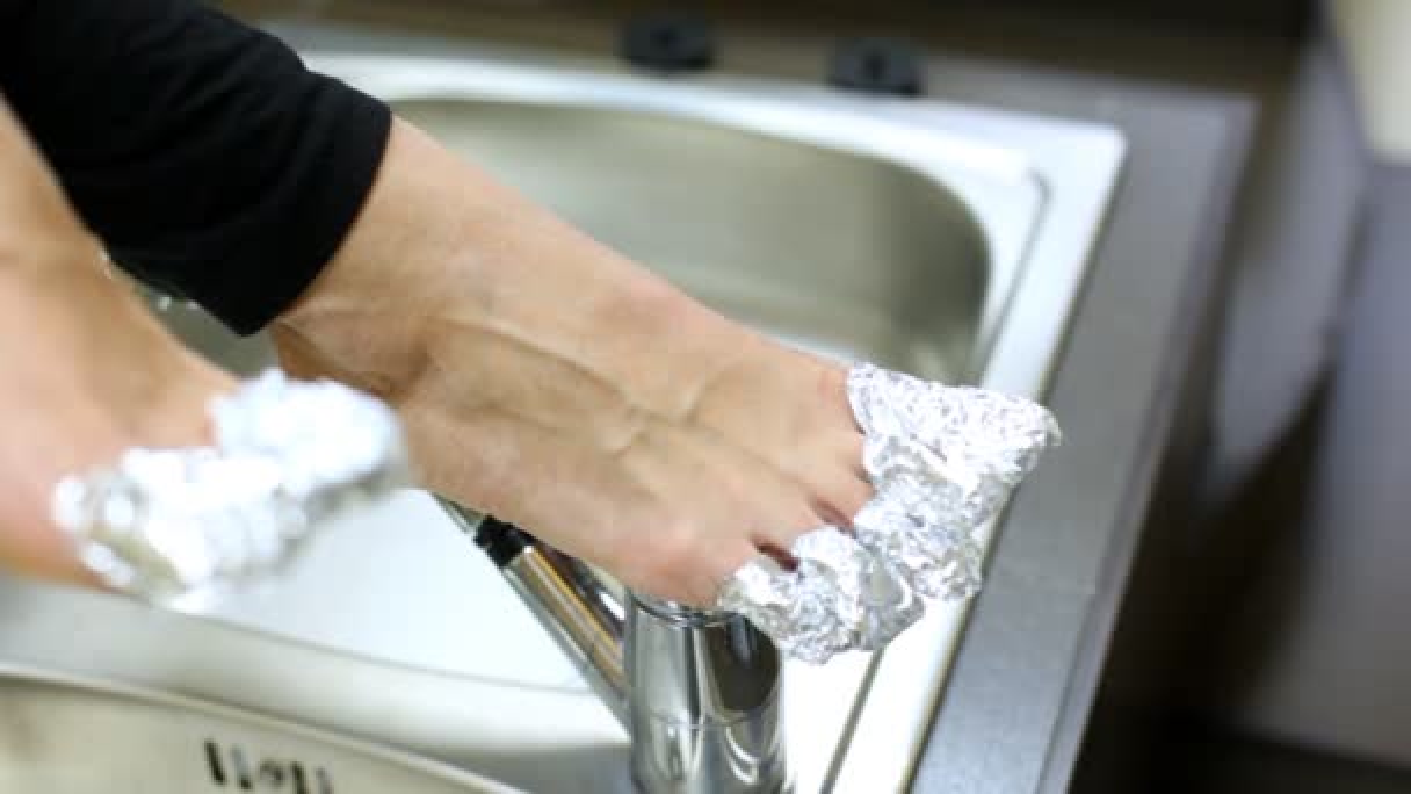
Distance of the crumpled foil located at x=230, y=488 from the lens?
Approx. 65.6 centimeters

